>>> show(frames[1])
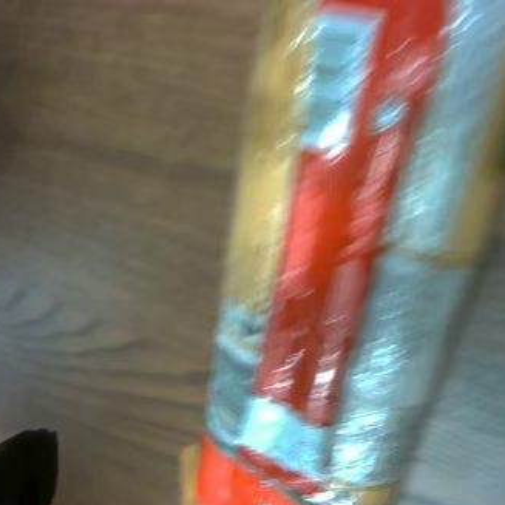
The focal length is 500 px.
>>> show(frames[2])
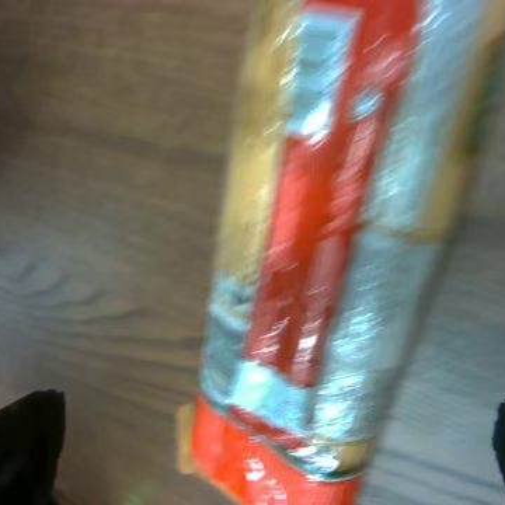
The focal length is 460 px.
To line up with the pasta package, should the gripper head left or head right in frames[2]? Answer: Right.
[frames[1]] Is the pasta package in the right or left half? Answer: Right.
